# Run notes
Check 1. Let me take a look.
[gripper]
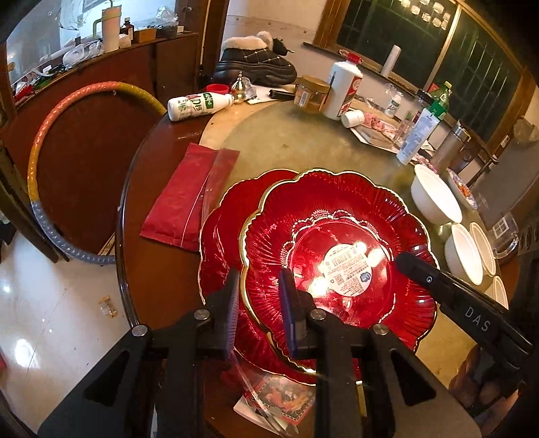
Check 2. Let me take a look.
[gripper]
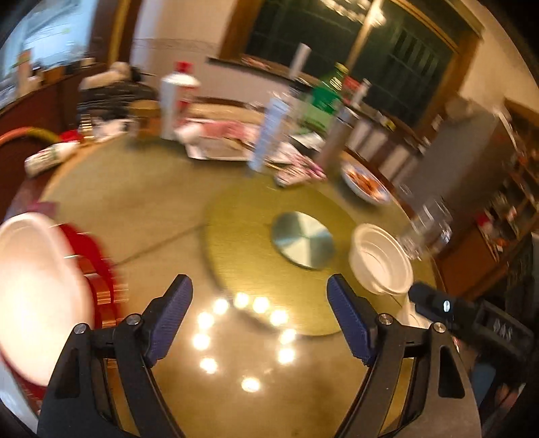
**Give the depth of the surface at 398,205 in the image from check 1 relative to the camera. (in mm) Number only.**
160

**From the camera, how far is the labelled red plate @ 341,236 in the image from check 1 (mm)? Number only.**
167

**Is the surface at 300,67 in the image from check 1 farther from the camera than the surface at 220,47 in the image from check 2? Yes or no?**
yes

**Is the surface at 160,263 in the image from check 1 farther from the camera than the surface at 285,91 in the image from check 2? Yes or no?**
no

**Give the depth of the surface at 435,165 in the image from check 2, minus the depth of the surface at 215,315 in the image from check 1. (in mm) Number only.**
1114

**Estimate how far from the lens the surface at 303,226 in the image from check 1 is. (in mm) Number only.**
165

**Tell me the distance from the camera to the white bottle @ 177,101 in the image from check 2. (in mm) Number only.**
358

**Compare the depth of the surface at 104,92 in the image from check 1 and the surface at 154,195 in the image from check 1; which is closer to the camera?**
surface at 154,195 in the image from check 1

